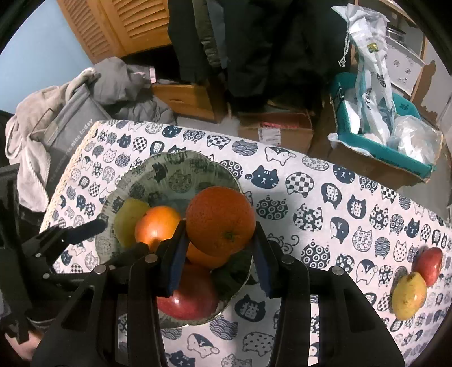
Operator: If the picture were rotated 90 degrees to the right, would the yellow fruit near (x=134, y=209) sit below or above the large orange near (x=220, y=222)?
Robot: above
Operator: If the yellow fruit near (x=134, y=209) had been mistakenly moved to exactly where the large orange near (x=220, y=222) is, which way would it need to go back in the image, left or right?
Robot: left
